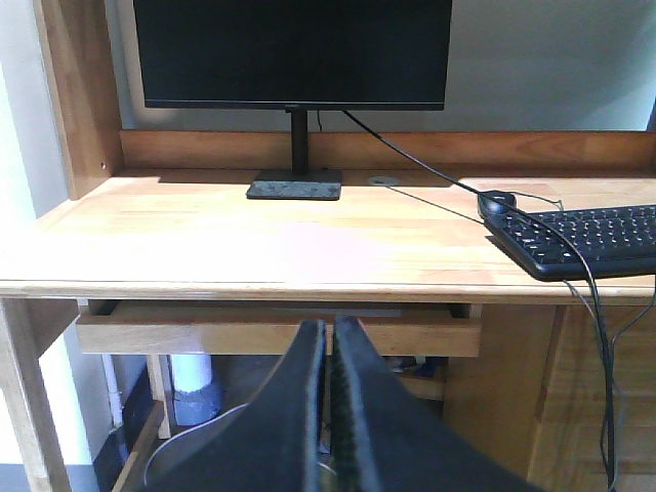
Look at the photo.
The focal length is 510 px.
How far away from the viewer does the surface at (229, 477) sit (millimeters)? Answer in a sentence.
The surface at (229, 477) is at a depth of 61 mm.
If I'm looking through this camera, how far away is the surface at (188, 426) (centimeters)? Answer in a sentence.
The estimated depth of the surface at (188, 426) from the camera is 143.1 cm.
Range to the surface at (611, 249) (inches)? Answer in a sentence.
From the lens, the surface at (611, 249) is about 26.1 in away.
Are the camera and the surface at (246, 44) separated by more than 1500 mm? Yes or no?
No
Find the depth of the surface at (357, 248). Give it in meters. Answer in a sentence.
The depth of the surface at (357, 248) is 0.727 m.
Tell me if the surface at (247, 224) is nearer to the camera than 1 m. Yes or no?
Yes
